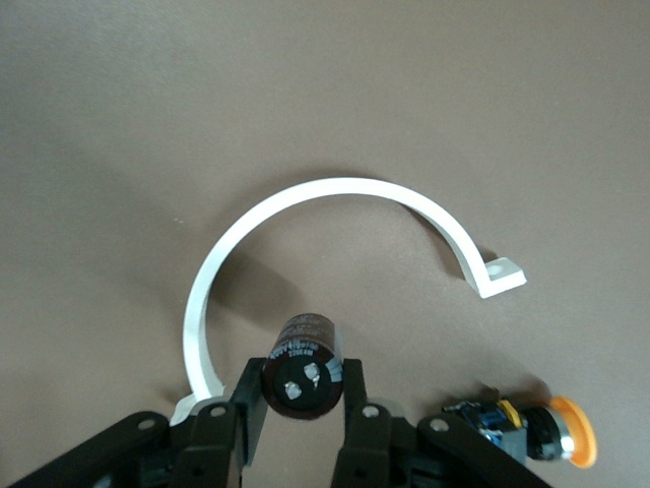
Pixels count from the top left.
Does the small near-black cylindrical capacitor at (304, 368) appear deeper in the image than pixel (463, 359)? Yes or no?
no
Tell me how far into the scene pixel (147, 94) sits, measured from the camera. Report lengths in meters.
Pixel (147, 94) sits about 0.184 m away.
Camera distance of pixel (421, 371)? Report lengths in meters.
Looks like 0.229 m.
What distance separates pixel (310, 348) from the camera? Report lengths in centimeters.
The camera is 14.2 cm from pixel (310, 348).
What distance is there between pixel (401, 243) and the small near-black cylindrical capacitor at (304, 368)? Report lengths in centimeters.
My estimate is 9.7 cm.
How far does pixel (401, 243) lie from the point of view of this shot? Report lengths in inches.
Around 8.4 in.
